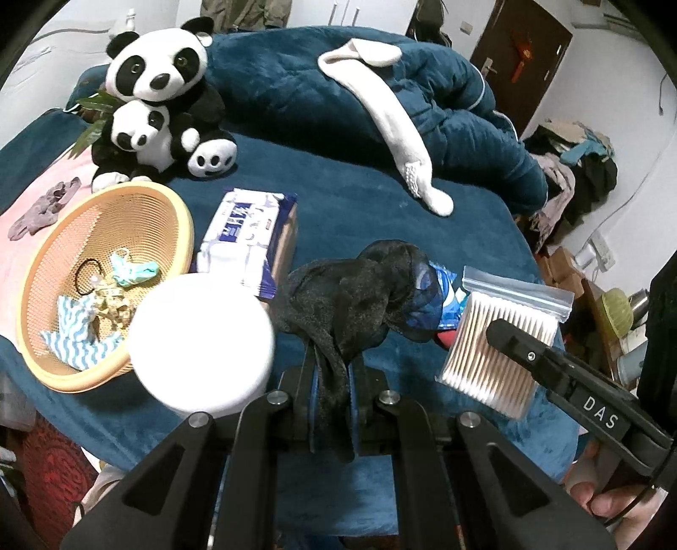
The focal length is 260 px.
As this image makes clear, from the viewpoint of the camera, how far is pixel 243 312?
0.514 feet

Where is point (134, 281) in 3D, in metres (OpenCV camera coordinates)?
(-0.264, 0.000, 0.264)

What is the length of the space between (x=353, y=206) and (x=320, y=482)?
0.437 metres

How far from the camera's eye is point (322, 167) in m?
0.544

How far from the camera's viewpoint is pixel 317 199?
466 millimetres

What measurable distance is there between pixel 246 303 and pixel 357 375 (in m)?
0.098

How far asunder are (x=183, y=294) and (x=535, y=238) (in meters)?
1.739

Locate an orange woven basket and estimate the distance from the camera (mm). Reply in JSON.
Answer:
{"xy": [161, 212], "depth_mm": 261}

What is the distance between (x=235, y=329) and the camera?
0.147 metres

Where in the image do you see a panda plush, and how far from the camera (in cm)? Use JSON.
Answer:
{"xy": [161, 106], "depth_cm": 30.2}

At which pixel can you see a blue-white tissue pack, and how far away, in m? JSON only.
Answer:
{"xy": [246, 233], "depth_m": 0.231}

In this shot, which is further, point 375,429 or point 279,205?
point 279,205

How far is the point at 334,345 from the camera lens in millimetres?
105

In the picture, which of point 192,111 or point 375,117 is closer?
point 192,111

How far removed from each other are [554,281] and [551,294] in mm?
1530

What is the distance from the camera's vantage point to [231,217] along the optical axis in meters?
0.240

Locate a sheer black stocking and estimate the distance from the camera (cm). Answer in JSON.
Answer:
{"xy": [356, 296], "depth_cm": 11.4}

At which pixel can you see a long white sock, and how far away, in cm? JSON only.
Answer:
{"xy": [394, 114], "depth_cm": 46.8}

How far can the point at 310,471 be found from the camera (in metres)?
0.211

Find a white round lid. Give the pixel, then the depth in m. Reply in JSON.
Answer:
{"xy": [203, 343], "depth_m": 0.135}

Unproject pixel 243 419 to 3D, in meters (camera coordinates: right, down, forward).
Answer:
(-0.028, 0.041, 0.066)

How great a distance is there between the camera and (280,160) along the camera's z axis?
0.530 meters
